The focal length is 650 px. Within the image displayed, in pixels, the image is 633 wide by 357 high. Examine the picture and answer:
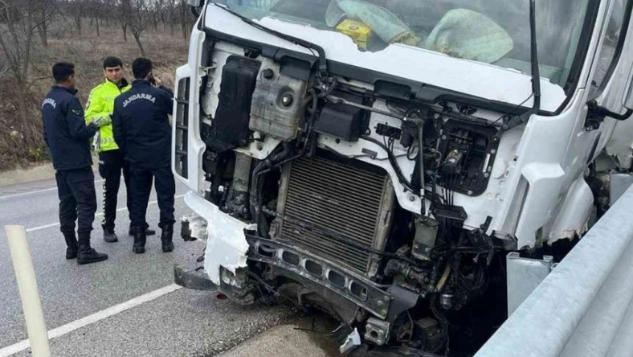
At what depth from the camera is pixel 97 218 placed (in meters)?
8.14

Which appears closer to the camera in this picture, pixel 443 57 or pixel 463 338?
pixel 443 57

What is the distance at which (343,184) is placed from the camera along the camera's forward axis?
3924 millimetres

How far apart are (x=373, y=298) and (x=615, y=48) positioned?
213 cm

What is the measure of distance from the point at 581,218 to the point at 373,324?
5.13 feet

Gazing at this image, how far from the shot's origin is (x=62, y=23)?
26783 mm

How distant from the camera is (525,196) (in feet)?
11.1

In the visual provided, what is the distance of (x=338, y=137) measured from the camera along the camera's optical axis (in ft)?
12.1

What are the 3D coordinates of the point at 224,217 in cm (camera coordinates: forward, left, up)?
(418, 59, -25)

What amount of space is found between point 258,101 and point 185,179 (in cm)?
91

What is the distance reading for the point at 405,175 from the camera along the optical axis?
11.9ft

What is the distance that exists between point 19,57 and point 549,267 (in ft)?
57.0

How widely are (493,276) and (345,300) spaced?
104 cm

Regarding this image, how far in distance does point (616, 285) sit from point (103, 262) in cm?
453

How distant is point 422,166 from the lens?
11.6 feet

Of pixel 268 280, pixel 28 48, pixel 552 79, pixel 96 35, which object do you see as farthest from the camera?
pixel 96 35

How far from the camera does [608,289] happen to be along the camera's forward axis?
9.12ft

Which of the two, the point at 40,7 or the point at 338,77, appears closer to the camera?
the point at 338,77

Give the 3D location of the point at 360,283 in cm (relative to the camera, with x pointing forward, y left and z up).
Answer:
(372, -25, -60)

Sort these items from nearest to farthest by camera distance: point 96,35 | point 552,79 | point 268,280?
point 552,79, point 268,280, point 96,35

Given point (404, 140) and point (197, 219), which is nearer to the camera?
point (404, 140)

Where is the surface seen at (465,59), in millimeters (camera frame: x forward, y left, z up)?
(3563, -818, 655)

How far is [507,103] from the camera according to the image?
133 inches
